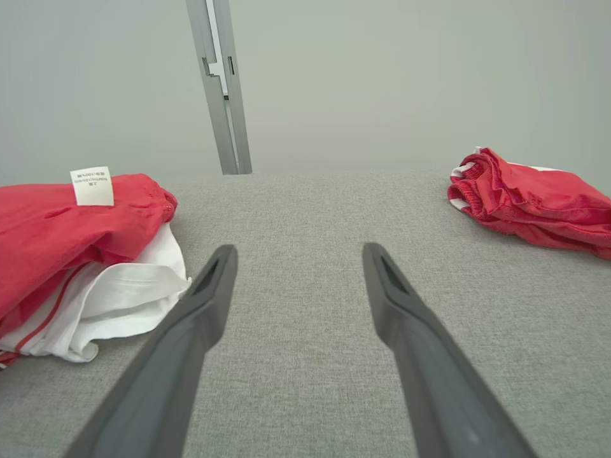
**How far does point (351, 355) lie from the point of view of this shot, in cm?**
20.8 centimeters

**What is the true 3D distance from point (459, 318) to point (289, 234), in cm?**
16.3 centimeters

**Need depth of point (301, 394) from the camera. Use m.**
0.189 meters

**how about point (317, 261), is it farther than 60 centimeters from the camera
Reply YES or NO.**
NO

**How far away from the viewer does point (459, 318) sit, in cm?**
22.9 centimeters

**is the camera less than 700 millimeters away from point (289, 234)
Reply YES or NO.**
YES

